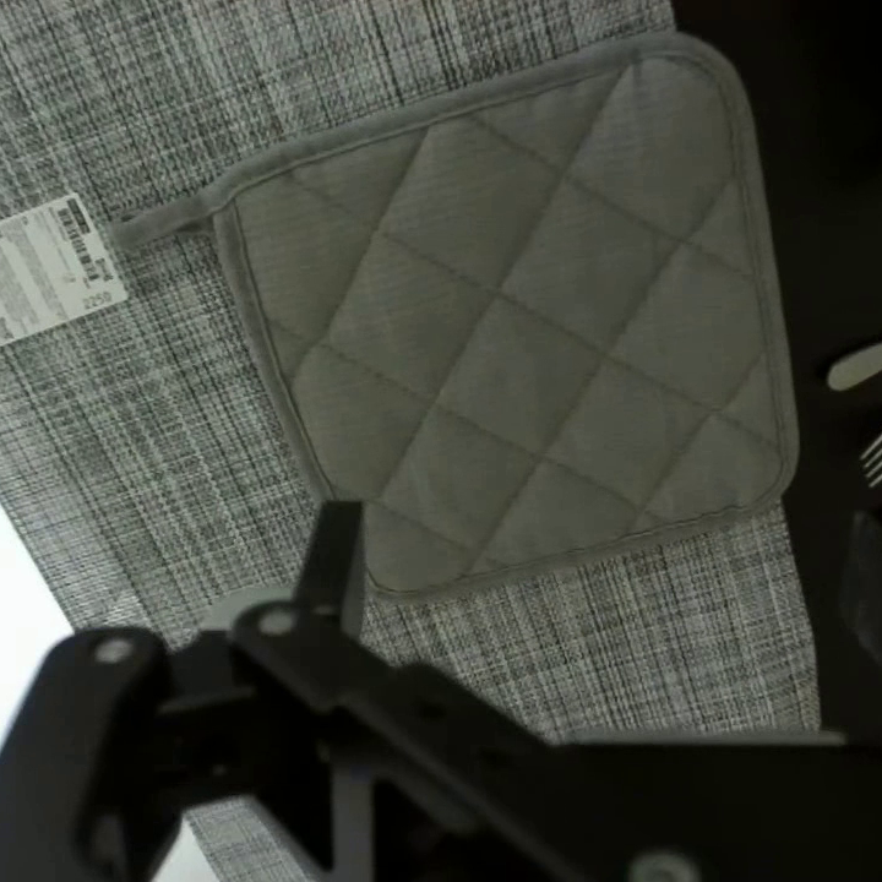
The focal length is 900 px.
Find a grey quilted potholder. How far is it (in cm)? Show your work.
Location: (495, 249)
Edge pixels: (276, 406), (771, 250)
Span in the image = sqrt((771 - 276)^2 + (406 - 250)^2) = 519 px
Actual span: about 20.9 cm
Depth = focal length * actual span / span in the image = 900 * 20.9 / 519 = 36.2 cm
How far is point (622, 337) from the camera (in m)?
0.37
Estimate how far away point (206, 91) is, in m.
0.33
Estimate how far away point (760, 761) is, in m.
0.09
